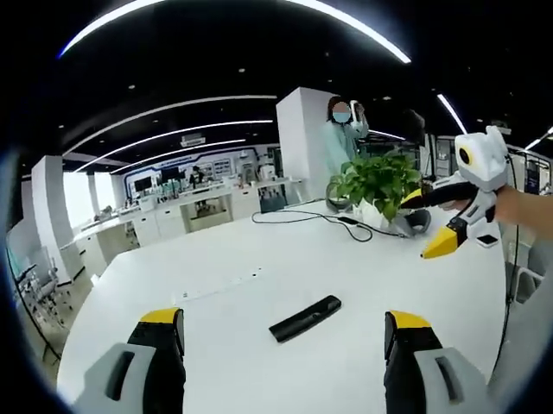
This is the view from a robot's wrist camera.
Of point 408,197 and point 234,142, the camera is closer to point 408,197.
From the lens, the black remote control at 305,317 is about 0.30 m away.
The real-world distance between the black remote control at 305,317 and point 234,142 is approximately 5.19 m.
The camera sees the potted plant at 376,182 at a depth of 0.57 m.
Looking through the camera, point 154,155 is about 4.04 m away.
The distance from the camera to point 279,199 comes out to 3.63 m.
Between point 308,98 and point 259,282, the one more in the foreground is point 259,282.
The distance from the potted plant at 376,182 to point 408,197 is 0.36 m.
